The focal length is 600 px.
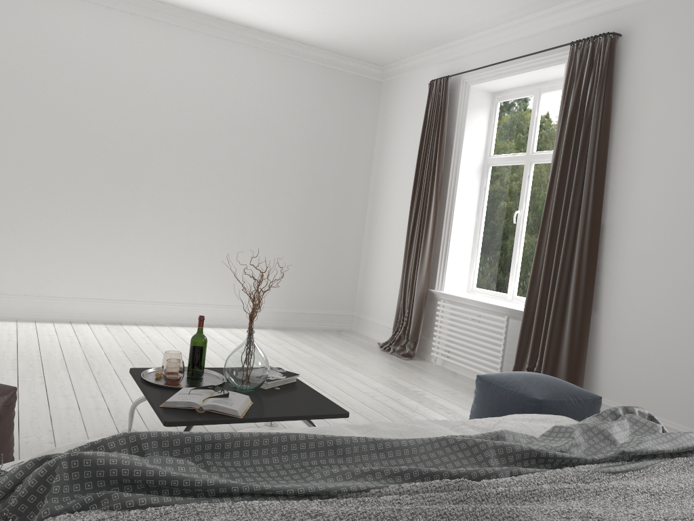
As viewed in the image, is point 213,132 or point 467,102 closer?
point 467,102

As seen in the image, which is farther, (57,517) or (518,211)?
(518,211)

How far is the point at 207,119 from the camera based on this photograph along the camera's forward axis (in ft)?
19.6

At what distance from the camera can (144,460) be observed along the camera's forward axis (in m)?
1.19

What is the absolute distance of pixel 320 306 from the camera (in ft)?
22.3

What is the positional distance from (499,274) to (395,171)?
172cm

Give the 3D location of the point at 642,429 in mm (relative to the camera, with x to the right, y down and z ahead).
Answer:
(952, 542, 1934)

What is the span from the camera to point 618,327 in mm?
4002

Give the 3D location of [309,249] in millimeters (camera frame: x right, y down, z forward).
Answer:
(-417, -117, 6666)

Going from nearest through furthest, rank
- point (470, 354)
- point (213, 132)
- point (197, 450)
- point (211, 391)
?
1. point (197, 450)
2. point (211, 391)
3. point (470, 354)
4. point (213, 132)

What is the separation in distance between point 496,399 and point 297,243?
3643 millimetres

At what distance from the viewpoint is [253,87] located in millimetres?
6179

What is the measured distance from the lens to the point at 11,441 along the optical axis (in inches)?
89.1

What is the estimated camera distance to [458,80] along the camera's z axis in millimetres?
5704

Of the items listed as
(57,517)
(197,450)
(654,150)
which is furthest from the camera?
(654,150)

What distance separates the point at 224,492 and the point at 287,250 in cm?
538

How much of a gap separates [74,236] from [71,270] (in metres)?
0.31

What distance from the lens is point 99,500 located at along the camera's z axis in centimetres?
108

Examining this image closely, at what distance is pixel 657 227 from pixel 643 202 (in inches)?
7.9

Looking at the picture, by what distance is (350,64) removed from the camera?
262 inches

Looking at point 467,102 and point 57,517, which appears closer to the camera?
point 57,517

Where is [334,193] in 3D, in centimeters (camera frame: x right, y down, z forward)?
(-14, -76, 675)

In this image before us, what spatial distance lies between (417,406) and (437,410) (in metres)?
0.14
